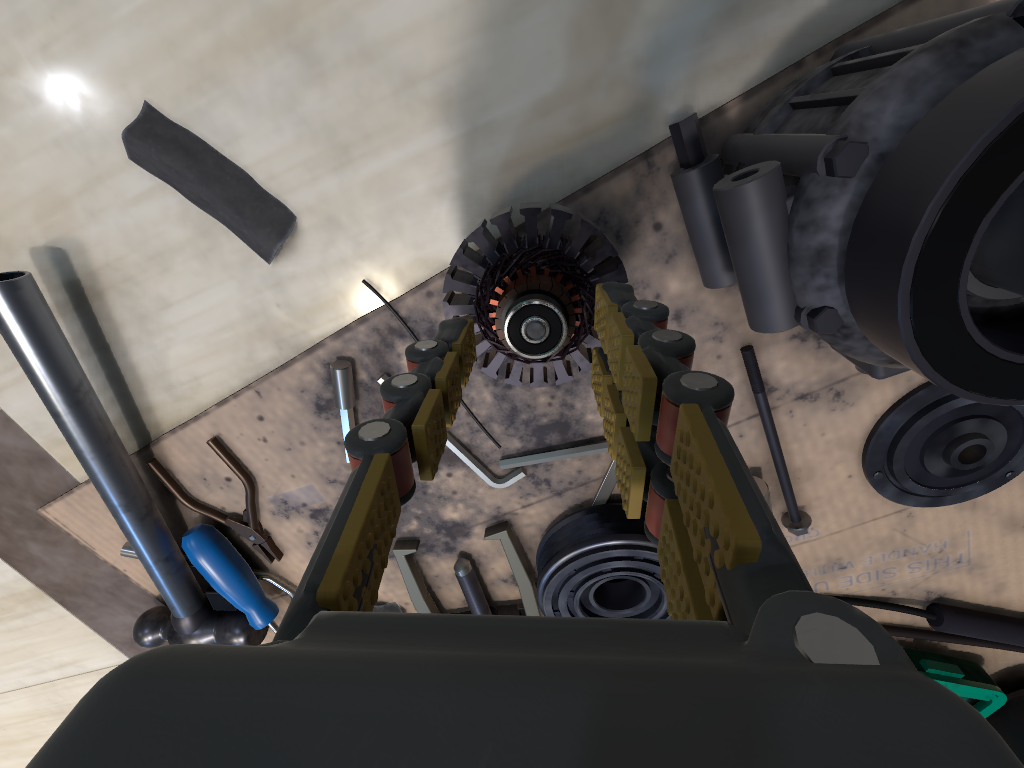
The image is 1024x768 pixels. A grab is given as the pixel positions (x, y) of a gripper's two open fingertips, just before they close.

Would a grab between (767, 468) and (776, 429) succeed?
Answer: No

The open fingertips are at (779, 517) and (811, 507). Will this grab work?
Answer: No

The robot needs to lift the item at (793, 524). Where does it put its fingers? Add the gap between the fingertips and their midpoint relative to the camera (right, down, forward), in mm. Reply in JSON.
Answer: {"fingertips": [[748, 449], [793, 434]], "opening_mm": 29, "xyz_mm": [170, 38, 304]}

